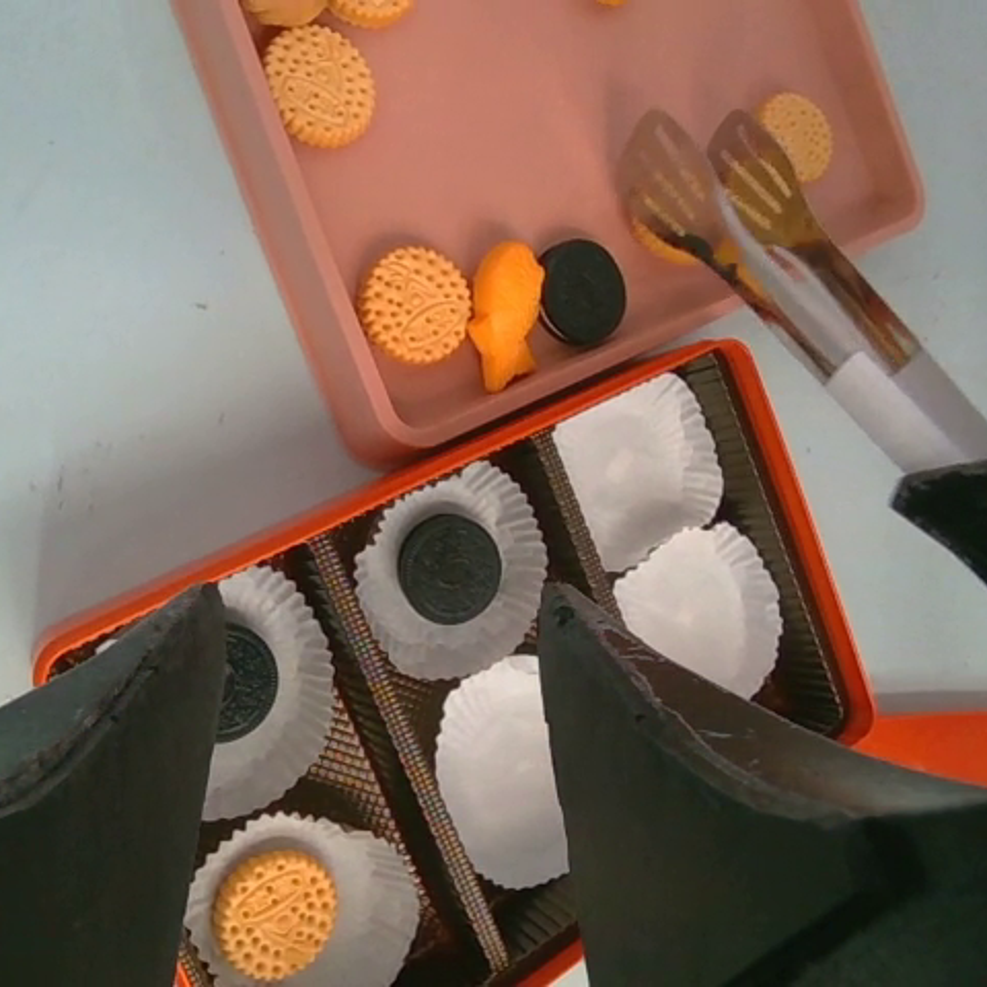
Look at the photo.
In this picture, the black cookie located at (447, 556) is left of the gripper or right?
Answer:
Going by the photo, right.
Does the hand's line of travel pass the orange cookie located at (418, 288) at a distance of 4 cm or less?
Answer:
no
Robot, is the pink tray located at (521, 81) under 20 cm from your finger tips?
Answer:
no
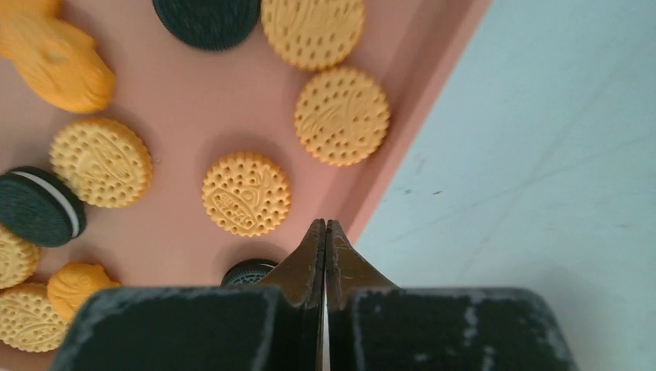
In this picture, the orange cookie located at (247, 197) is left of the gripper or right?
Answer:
Going by the photo, left.
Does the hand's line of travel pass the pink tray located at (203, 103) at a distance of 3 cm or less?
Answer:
no
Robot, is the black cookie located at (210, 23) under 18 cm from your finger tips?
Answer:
yes
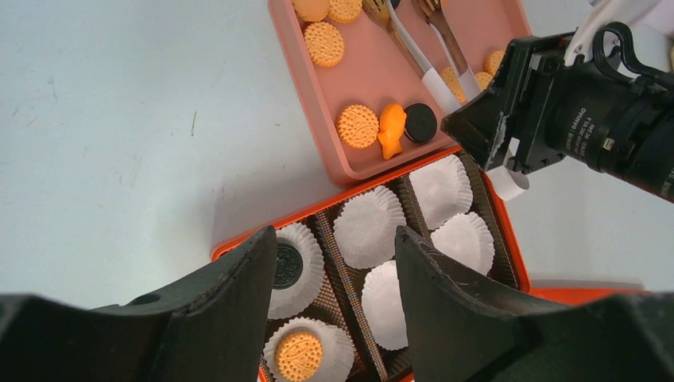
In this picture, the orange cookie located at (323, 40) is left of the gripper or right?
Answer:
Going by the photo, left.
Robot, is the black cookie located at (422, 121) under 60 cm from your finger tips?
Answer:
yes
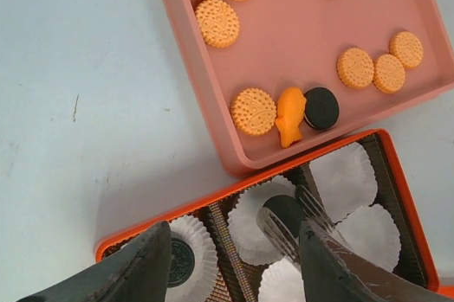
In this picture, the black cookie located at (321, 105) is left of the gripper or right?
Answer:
Going by the photo, right.
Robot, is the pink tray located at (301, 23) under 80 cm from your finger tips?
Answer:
yes
